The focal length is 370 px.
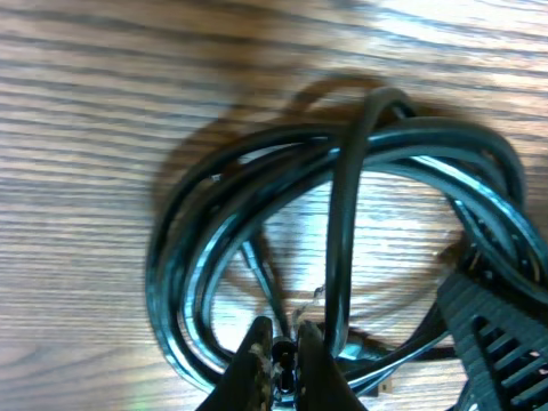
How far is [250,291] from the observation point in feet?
0.471

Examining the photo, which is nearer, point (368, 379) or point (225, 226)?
point (225, 226)

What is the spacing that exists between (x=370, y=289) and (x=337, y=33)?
0.096m

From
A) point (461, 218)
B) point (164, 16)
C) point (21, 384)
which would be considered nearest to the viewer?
point (164, 16)

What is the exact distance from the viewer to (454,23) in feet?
0.268

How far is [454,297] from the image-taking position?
0.126 metres

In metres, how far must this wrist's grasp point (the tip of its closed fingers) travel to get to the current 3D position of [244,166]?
0.046

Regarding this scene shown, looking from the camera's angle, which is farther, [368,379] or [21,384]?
[21,384]

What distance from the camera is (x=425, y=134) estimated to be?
8.4 cm

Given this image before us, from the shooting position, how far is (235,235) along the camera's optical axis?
99mm

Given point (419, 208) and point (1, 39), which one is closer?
point (1, 39)

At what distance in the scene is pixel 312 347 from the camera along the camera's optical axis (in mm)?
74

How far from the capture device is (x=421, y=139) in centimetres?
8.4

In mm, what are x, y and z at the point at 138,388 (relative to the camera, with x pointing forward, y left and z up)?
(195, 70, -95)

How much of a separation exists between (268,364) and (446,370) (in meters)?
0.159

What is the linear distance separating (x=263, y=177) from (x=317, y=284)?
64mm

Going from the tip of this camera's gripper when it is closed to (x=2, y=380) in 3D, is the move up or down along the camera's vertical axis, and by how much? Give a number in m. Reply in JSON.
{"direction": "down", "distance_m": 0.052}

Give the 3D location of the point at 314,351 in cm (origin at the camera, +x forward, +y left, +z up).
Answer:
(7.3, -0.8, -2.9)

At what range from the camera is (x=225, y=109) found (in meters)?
0.095

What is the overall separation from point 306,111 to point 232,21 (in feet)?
0.091

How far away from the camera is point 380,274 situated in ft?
0.452

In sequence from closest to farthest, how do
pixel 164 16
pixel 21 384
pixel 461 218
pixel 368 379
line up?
pixel 164 16
pixel 461 218
pixel 368 379
pixel 21 384

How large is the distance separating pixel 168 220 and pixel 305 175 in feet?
0.147

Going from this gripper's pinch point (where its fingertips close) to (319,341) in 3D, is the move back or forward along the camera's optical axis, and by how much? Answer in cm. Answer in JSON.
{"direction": "back", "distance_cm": 1.8}

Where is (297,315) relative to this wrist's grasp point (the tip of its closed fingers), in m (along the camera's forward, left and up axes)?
(0.058, -0.006, -0.012)

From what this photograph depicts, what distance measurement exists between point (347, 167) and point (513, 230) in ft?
0.169

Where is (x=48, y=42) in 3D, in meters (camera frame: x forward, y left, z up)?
(0.086, 0.051, 0.037)
